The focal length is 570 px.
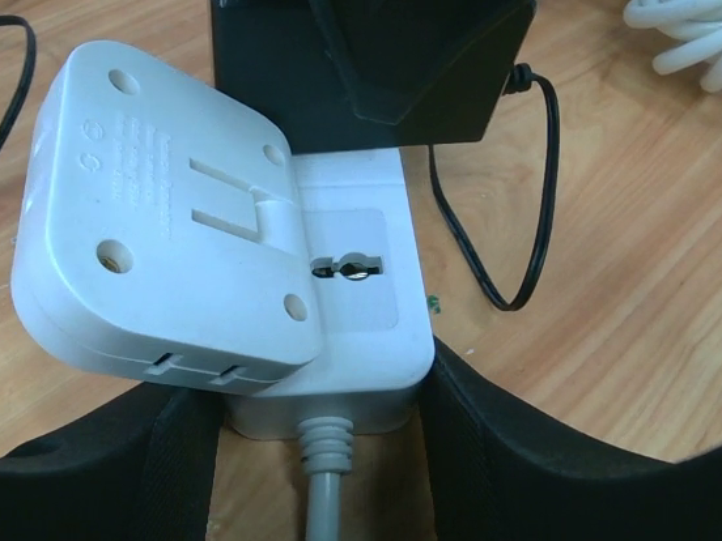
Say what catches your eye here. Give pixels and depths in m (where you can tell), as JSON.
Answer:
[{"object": "pale grey moulded cord", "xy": [326, 505]}, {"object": "white rounded-square plastic adapter", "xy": [158, 211], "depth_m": 0.096}, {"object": "thin black cable", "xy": [551, 170]}, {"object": "white plastic USB socket block", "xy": [359, 328], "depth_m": 0.123}]

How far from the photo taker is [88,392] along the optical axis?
14.2 cm

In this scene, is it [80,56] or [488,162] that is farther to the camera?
[488,162]

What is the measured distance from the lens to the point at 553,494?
6.4 cm

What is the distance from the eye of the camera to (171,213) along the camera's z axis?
0.10 meters

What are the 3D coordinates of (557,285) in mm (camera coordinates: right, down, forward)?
(59, 5, 173)

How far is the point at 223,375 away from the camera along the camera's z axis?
0.10m

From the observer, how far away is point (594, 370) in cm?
15.9

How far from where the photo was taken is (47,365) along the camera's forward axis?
0.14 m

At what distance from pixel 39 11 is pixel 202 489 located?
20.7 centimetres

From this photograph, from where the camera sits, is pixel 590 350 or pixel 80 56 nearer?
pixel 80 56

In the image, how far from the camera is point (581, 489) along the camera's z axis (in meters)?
0.06

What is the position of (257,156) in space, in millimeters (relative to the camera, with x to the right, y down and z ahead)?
(-23, -25, 122)

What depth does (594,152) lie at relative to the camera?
8.01 inches

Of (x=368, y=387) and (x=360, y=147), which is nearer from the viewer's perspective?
(x=368, y=387)

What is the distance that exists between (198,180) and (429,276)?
3.31 inches

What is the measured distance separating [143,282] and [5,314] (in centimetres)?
9.3
